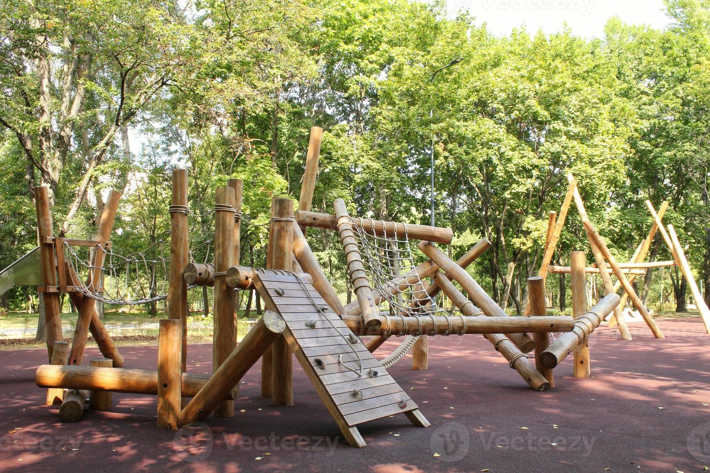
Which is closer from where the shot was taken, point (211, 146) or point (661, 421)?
point (661, 421)

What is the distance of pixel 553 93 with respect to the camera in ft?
67.6

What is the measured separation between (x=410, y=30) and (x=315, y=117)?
5066 millimetres

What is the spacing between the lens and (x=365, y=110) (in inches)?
893

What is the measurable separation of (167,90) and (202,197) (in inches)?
227

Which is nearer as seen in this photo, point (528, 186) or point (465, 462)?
point (465, 462)

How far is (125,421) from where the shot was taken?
195 inches

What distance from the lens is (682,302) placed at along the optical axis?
90.8ft

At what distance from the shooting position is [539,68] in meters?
21.4

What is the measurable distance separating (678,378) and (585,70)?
17.9 m

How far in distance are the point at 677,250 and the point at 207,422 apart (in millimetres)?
12802

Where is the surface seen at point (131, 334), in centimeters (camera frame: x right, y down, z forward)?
(-639, 281, 1550)

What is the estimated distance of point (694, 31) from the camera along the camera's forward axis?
2475cm

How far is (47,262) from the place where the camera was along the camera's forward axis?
658 cm

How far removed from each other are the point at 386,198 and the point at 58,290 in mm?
16330

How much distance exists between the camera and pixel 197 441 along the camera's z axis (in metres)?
4.27

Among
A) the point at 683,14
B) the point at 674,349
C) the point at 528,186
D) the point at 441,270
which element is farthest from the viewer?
the point at 683,14

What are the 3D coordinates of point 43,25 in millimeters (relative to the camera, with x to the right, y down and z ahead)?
(-7144, -4842, 12438)

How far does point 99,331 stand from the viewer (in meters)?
7.48

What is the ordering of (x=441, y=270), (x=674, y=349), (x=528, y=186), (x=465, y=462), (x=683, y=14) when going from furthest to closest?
(x=683, y=14) → (x=528, y=186) → (x=674, y=349) → (x=441, y=270) → (x=465, y=462)

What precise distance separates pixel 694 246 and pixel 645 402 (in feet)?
76.5

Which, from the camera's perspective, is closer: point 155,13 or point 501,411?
point 501,411

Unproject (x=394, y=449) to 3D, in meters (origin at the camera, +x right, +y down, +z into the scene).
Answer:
(0.29, 1.59, 4.04)
